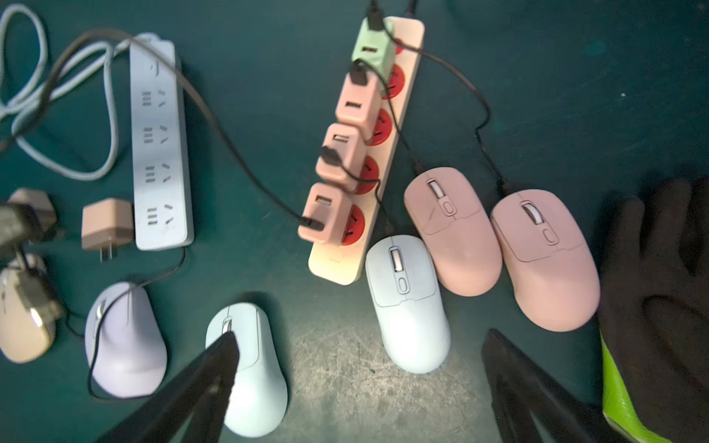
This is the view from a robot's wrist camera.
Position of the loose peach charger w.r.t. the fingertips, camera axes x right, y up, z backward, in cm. (-27.6, 3.7, -17.7)
